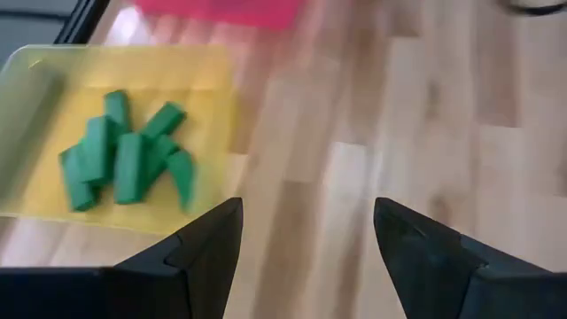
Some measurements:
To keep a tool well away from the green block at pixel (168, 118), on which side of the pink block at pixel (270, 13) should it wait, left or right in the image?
right
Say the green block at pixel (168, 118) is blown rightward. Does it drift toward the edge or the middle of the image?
the middle
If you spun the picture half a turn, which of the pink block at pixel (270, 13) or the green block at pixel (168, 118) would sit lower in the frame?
the pink block
